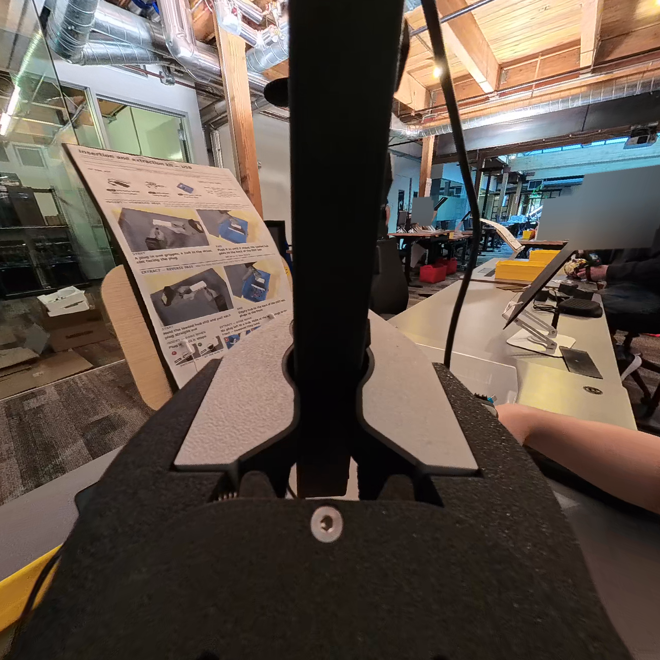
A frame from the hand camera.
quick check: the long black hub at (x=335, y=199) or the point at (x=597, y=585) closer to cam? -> The long black hub at (x=335, y=199).
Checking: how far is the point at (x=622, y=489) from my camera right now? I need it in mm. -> 353 mm.
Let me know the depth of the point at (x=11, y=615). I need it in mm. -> 248 mm.
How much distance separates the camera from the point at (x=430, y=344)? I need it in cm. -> 93.8 cm.
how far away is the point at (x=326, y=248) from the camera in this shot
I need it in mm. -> 65 mm.
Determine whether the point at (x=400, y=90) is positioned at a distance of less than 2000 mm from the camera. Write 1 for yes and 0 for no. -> 0
